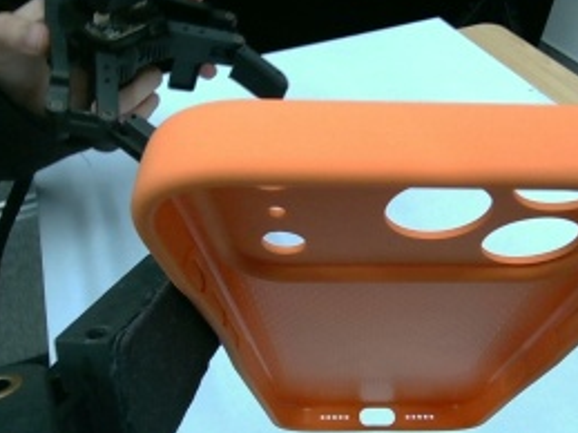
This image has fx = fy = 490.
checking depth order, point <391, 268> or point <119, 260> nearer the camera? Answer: Point <391, 268> is closer to the camera.
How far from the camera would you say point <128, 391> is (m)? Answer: It's 0.068 meters away.
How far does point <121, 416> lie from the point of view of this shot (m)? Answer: It's about 0.068 meters away.
